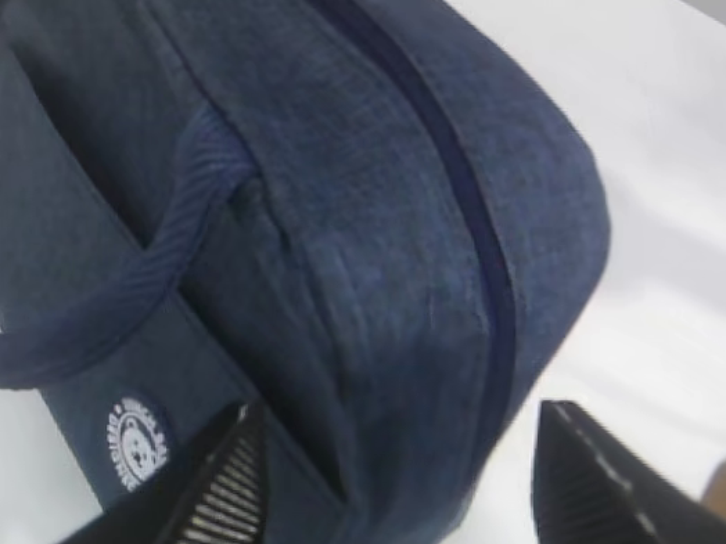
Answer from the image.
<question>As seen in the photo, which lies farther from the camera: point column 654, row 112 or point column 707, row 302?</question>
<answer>Point column 654, row 112</answer>
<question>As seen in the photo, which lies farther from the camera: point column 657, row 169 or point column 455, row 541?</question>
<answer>Point column 657, row 169</answer>
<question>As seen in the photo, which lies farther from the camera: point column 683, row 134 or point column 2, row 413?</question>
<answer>Point column 683, row 134</answer>
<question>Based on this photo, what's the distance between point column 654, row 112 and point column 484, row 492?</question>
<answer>Approximately 13.3 inches</answer>
